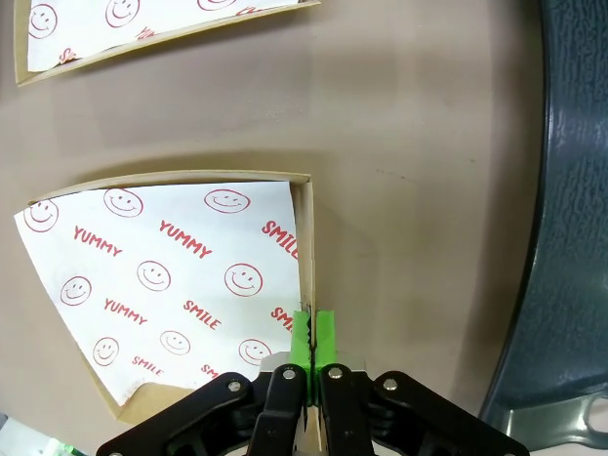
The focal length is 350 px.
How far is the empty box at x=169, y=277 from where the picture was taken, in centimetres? around 15.9 cm
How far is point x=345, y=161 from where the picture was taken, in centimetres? around 13.9 cm
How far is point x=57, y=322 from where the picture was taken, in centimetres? around 19.5 cm
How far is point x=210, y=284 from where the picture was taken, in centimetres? around 16.1 cm
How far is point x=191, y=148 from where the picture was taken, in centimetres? around 14.4 cm
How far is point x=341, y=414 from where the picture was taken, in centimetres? around 8.1 cm
